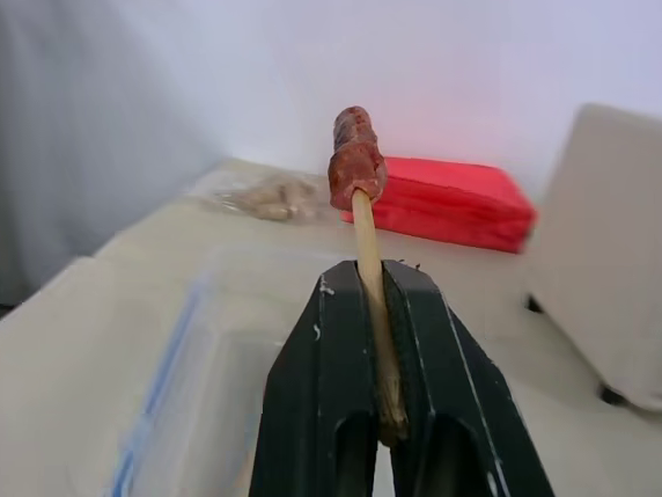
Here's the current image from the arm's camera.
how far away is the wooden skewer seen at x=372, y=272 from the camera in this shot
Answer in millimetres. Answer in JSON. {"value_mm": 88}
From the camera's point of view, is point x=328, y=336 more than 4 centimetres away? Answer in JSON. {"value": true}
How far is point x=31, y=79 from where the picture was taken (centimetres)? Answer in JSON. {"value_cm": 79.4}
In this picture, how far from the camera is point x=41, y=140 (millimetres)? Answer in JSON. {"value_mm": 822}
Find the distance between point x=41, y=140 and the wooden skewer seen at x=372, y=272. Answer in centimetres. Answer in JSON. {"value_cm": 92.9}
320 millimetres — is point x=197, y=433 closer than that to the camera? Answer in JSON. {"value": true}
